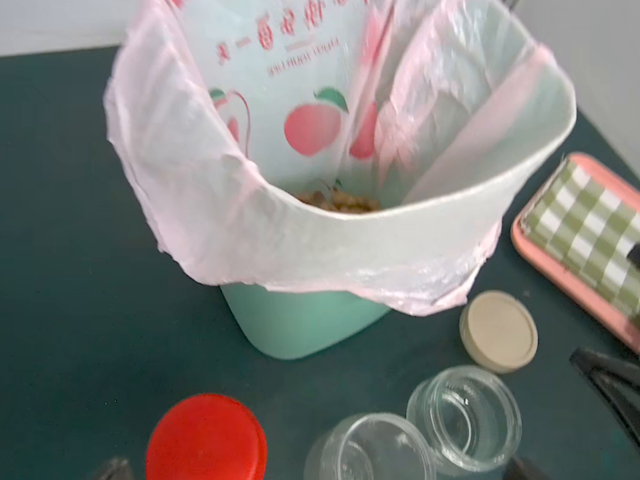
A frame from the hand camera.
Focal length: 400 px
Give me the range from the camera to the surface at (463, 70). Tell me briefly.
The surface at (463, 70) sits 12 in from the camera.
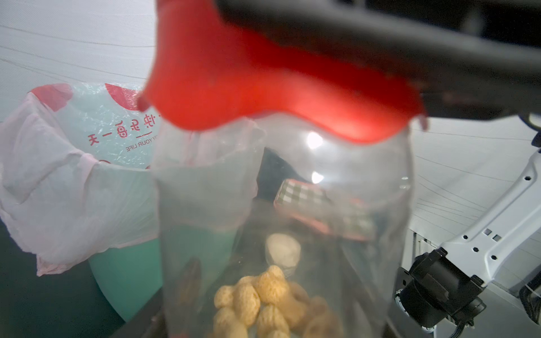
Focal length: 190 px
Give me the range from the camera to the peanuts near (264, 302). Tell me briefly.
The peanuts near (264, 302) sits 2 in from the camera.
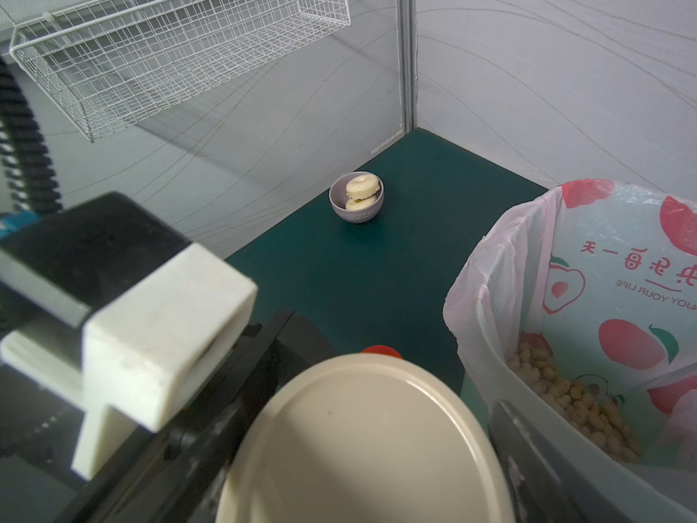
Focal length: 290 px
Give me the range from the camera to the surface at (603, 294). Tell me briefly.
The surface at (603, 294) sits 11 in from the camera.
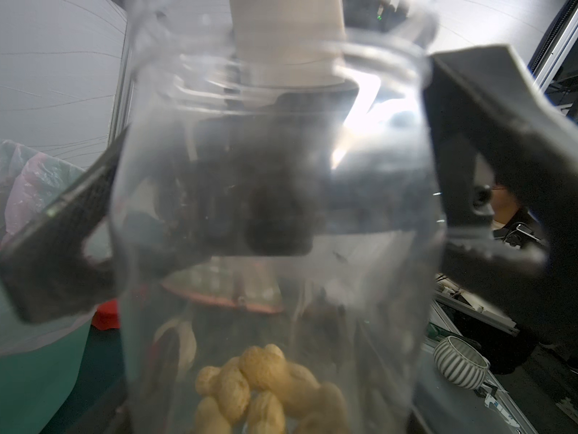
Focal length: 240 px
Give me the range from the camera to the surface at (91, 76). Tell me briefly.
The surface at (91, 76) sits 23 in from the camera.
